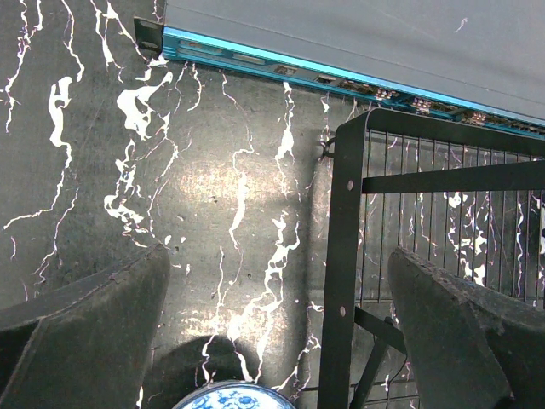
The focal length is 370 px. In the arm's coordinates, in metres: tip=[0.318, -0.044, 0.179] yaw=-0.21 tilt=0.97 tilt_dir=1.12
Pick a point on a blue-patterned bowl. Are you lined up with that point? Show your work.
Blue-patterned bowl: at (231, 394)
Going straight down, the gripper lands at: (216, 239)
Error right in the image ≈ 0.009 m
Error up in the image ≈ -0.119 m
Image right, in the arm's axes = (cos(yaw), sin(yaw)) = (cos(-0.21), sin(-0.21)) = (0.978, -0.208)
Image up, in the arm's axes = (-sin(yaw), cos(yaw)) = (0.208, 0.978)
Move = error right × image right + error up × image up = 0.009 × (0.978, -0.208) + (-0.119) × (0.208, 0.978) = (-0.016, -0.118) m
New position = tip + move = (0.318, -0.044) + (-0.016, -0.118) = (0.302, -0.162) m
Distance to move = √((-0.016)² + (-0.118)²) = 0.119 m
Lined up (within 0.02 m)? 0.119 ≥ 0.02, so no
